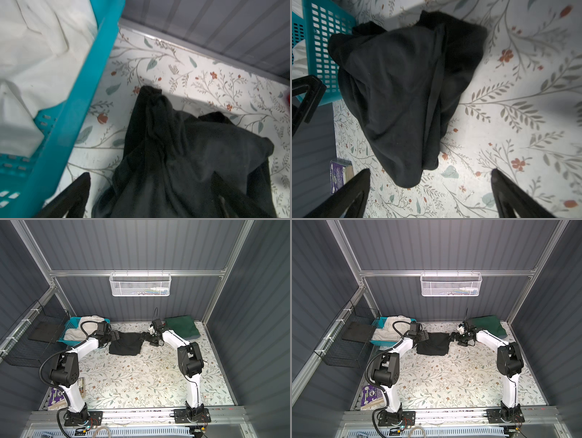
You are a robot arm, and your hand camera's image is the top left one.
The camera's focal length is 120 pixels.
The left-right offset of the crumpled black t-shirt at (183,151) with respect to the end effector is 1.5in to the right.
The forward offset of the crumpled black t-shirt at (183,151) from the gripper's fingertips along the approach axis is 1.5in.
